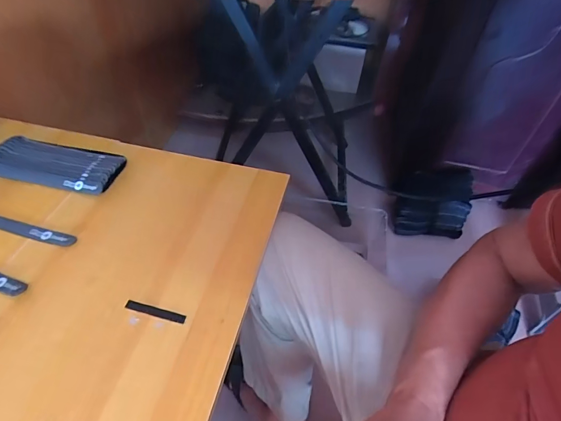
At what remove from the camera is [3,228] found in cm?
46.6

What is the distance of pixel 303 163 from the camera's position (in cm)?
120.7

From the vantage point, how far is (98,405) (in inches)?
13.26

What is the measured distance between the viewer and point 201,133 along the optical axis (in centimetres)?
149.8

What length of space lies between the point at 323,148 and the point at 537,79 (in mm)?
688

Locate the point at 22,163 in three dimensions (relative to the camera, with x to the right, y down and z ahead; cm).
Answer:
(-38.2, -7.0, 53.0)

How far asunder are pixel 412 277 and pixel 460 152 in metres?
0.469

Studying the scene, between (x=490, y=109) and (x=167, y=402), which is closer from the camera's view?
(x=167, y=402)

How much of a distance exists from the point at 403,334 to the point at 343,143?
3.570 feet

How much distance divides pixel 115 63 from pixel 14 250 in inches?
33.01

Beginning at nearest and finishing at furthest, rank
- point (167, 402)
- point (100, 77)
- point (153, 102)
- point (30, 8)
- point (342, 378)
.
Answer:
point (167, 402)
point (342, 378)
point (30, 8)
point (100, 77)
point (153, 102)

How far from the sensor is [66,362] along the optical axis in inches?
14.13

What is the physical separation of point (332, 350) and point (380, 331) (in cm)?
6.8

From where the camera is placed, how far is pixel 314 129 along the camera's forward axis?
1362 millimetres

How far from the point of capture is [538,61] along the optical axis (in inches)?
35.82

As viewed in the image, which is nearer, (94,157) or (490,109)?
(94,157)

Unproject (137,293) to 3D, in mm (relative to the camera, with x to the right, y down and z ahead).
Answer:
(-167, 96, 416)

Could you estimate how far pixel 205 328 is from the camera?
39.0 cm

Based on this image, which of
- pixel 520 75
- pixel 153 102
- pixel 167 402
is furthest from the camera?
pixel 153 102

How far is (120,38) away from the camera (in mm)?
978

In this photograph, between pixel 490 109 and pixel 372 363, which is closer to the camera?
pixel 372 363

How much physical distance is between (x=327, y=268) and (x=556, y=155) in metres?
0.997

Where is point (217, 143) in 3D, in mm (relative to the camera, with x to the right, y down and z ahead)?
(-261, -279, 1485)
